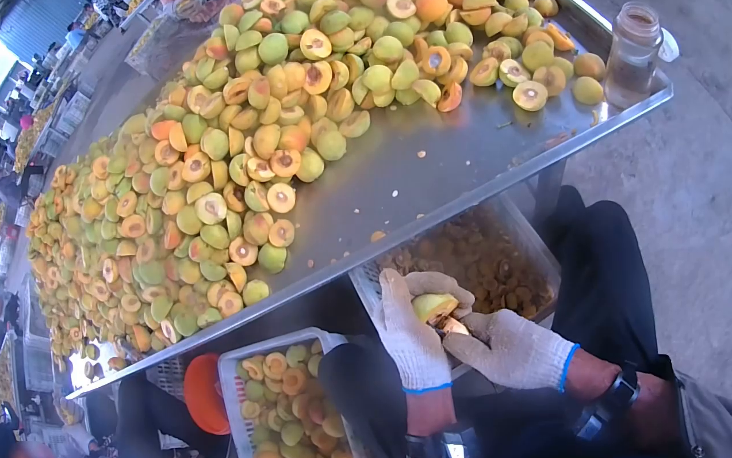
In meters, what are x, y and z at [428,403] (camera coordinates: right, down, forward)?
(0.063, 0.190, 0.348)

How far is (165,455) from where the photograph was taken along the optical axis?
3.029ft

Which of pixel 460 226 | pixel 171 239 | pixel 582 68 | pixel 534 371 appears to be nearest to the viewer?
pixel 534 371

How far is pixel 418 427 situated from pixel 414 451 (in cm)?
3.2

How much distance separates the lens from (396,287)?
366 millimetres

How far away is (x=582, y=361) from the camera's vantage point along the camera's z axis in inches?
11.59

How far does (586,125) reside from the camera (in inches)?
20.44

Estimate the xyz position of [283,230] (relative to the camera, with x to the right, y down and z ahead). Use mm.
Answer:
(-162, 4, 681)

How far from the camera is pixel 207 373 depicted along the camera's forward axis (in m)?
0.94

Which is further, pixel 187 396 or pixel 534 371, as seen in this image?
pixel 187 396

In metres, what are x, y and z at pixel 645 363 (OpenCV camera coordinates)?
(0.356, 0.181, 0.328)

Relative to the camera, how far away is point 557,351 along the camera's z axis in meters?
0.31

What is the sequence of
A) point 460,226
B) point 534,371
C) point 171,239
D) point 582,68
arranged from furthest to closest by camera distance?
1. point 460,226
2. point 171,239
3. point 582,68
4. point 534,371

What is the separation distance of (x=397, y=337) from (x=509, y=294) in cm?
51.3

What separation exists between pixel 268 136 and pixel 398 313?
0.47m

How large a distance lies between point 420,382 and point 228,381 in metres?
0.71

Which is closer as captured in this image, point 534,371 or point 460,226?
point 534,371

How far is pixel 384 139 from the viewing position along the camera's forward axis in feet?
2.28

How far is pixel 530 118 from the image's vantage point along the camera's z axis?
574mm

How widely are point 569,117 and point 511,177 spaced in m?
0.20

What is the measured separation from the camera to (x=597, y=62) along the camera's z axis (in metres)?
0.52

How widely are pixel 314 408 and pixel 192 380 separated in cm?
45.5
